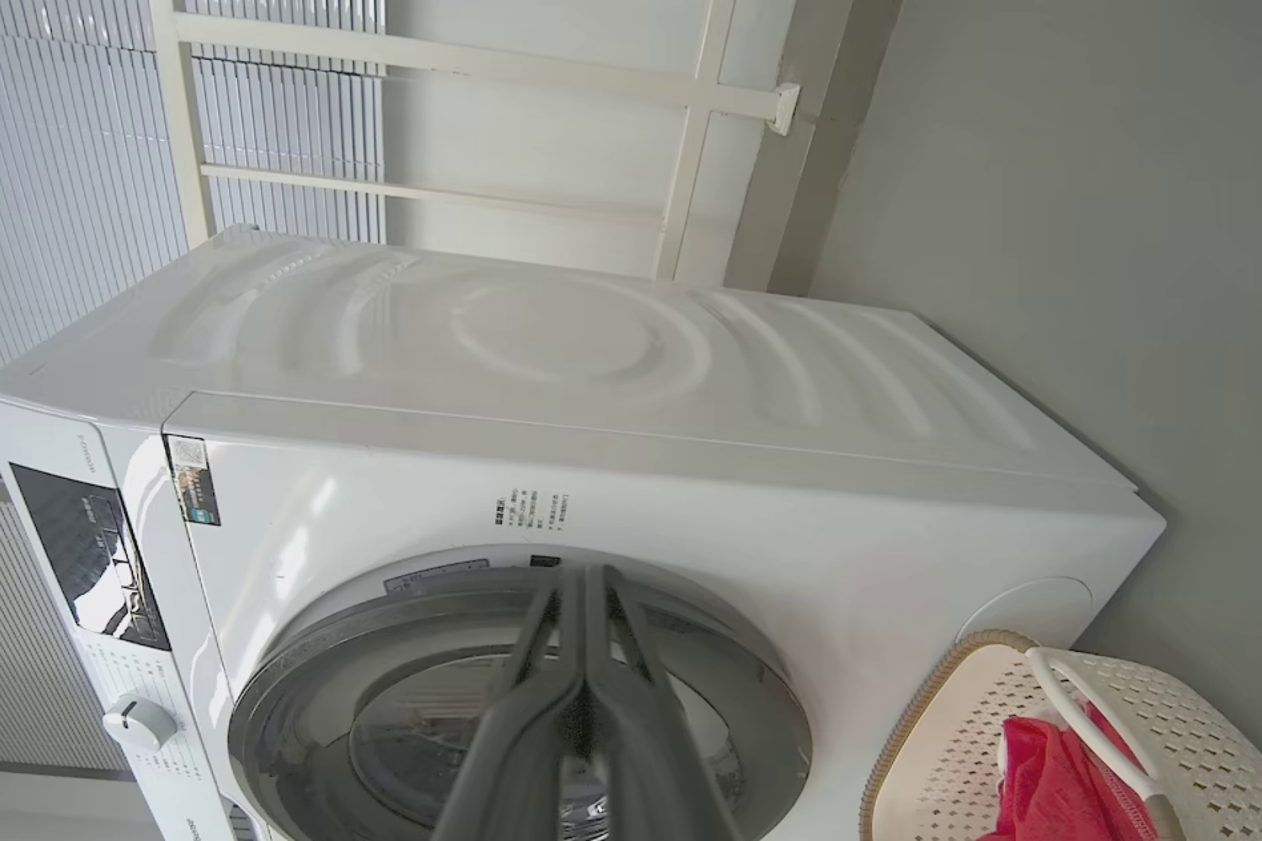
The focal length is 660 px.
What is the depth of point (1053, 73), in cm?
57.5
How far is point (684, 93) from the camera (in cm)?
101.9
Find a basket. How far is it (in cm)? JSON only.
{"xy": [1230, 816], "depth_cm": 31.5}
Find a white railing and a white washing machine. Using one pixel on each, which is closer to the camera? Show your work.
White railing: pixel (679, 91), depth ≈ 101.7 cm
White washing machine: pixel (348, 430), depth ≈ 41.0 cm
Compare the depths: 41.0 < 101.7
Closer to the camera: white washing machine
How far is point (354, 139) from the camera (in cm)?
110.7
